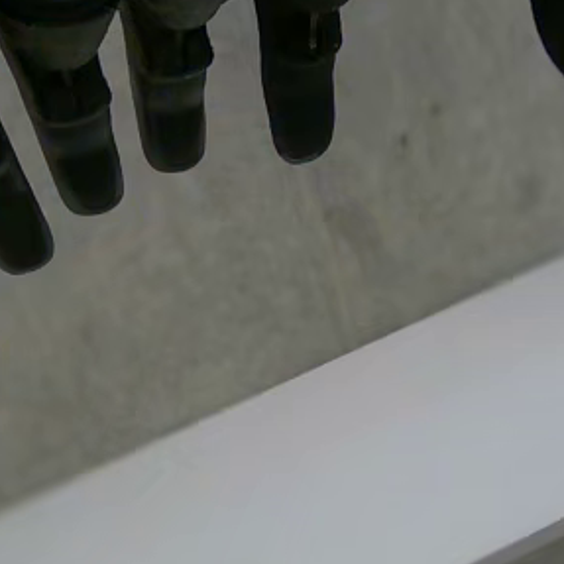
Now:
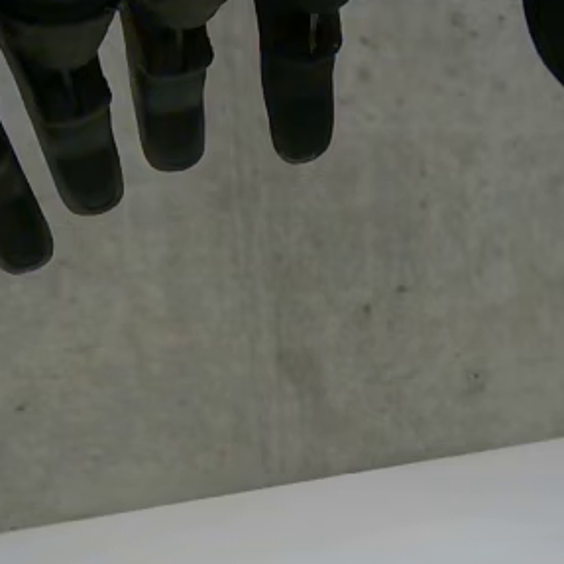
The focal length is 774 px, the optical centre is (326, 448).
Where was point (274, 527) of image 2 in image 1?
[373, 393]
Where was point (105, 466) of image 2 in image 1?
[184, 373]
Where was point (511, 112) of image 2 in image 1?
out of view
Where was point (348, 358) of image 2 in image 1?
[397, 199]
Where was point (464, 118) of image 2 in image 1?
out of view
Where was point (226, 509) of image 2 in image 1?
[316, 386]
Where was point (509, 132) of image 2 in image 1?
out of view
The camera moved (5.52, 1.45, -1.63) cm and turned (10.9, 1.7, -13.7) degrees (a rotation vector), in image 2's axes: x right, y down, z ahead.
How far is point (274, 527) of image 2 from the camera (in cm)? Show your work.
Match in image 1: (373, 393)
Lens distortion: small
Corrected for the turn = (373, 393) rotated by (-10.9, -1.7, 13.7) degrees = (344, 549)
Parallax in x = 344 - 274 = 70 px
Pixels from centre = 344 - 326 = 18 px
Depth = (focal length · move right - pixels from centre · move ahead) / parallax = (774 · 5.52 - 18 · (-1.63)) / 70 = (4272.48 - (-29.34)) / 70 = 4301.82 / 70 = 61.5 cm
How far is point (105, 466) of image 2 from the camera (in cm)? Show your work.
Match in image 1: (184, 373)
Lens distortion: small
Corrected for the turn = (184, 373) rotated by (-10.9, -1.7, 13.7) degrees = (165, 485)
Parallax in x = 165 - 105 = 60 px
Pixels from centre = 165 - 326 = -161 px
Depth = (focal length · move right - pixels from centre · move ahead) / parallax = (774 · 5.52 - (-161) · (-1.63)) / 60 = (4272.48 - 262.43) / 60 = 4010.05 / 60 = 66.8 cm
